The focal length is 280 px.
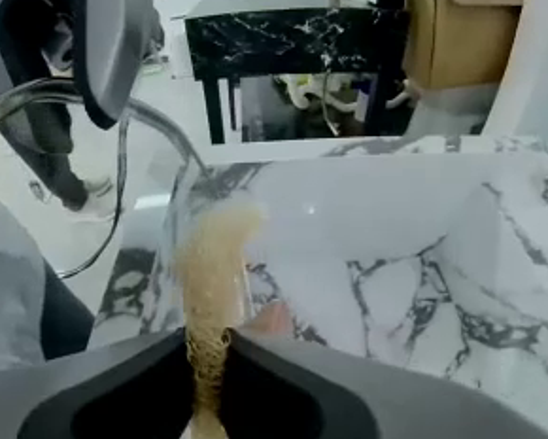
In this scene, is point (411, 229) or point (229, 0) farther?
point (229, 0)

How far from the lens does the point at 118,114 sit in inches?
3.84

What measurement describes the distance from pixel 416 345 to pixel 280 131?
3.709ft

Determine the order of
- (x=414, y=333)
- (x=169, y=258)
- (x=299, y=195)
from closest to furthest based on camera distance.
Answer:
(x=169, y=258) → (x=299, y=195) → (x=414, y=333)

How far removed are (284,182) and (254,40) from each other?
1.538ft

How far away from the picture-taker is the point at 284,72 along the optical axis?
62.9cm

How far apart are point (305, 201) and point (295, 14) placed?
48.5 centimetres

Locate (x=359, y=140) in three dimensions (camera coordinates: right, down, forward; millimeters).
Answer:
(83, -73, 268)

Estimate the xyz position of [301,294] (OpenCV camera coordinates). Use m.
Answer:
(0.034, 0.089, 0.347)

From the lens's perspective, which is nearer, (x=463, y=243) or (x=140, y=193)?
(x=140, y=193)

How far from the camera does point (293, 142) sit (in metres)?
0.26

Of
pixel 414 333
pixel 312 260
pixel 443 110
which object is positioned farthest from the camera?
pixel 443 110

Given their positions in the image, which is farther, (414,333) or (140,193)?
(414,333)

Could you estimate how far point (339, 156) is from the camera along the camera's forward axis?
252mm

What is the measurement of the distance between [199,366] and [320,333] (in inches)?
9.68

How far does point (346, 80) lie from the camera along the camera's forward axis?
4.025 feet

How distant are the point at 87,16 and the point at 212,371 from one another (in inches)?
5.90

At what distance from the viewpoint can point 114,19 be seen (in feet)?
0.28

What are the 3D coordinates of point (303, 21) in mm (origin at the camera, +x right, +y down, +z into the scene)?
(82, -424, 545)

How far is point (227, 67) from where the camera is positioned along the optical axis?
60.0cm

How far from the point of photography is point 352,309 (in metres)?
0.34

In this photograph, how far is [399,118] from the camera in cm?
135.6

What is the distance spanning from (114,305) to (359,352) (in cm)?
25.9
